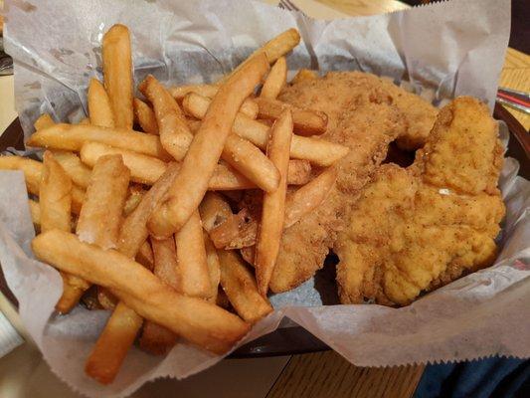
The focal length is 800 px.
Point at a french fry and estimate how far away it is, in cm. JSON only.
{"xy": [123, 312], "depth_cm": 31.1}
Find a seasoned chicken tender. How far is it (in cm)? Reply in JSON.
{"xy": [368, 147], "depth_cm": 37.0}
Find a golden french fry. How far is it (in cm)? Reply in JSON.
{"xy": [141, 292], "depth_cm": 30.4}
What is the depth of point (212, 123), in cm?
33.3
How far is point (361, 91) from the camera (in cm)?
39.7
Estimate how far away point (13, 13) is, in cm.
39.3
